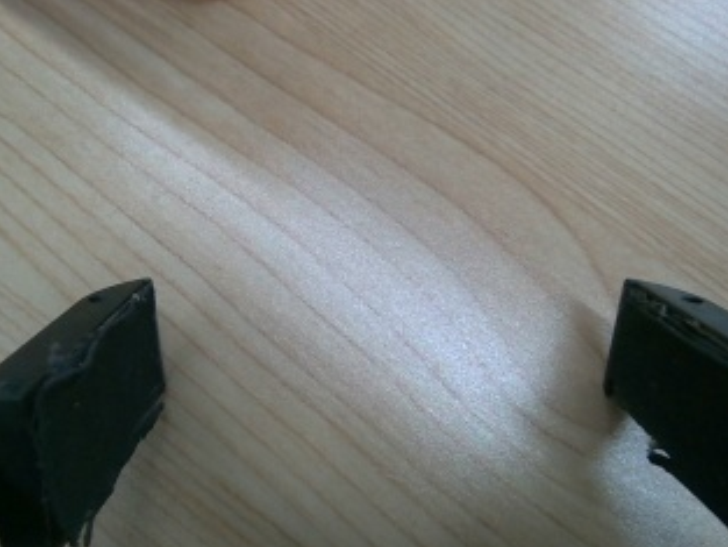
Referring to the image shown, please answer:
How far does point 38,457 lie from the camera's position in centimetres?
5.5

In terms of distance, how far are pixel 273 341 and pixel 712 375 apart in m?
0.07

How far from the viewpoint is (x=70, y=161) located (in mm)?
110

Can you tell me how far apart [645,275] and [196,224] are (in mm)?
95

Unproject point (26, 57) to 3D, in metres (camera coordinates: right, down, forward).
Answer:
(-0.081, -0.052, 0.117)

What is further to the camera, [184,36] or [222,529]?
[184,36]

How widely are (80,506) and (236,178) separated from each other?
7.1cm

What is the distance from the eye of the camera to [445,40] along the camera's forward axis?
122mm

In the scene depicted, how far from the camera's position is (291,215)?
108 mm

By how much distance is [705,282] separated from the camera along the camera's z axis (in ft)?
0.35

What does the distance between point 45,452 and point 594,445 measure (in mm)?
92

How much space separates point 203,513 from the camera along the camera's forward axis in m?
0.09

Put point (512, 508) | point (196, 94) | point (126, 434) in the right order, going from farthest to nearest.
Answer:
point (196, 94) > point (512, 508) > point (126, 434)

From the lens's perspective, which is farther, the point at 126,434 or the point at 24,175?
the point at 24,175

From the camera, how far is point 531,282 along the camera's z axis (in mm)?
107

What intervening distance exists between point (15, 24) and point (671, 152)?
159 millimetres

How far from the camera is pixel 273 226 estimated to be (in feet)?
0.35

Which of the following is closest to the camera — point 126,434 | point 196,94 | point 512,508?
point 126,434

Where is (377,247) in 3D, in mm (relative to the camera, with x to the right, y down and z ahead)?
(3, -5, 107)

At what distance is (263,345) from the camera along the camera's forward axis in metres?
0.10

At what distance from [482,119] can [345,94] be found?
0.03m

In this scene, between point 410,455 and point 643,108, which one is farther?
point 643,108

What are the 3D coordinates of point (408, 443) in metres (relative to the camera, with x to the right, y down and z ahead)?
(0.008, 0.032, 0.097)
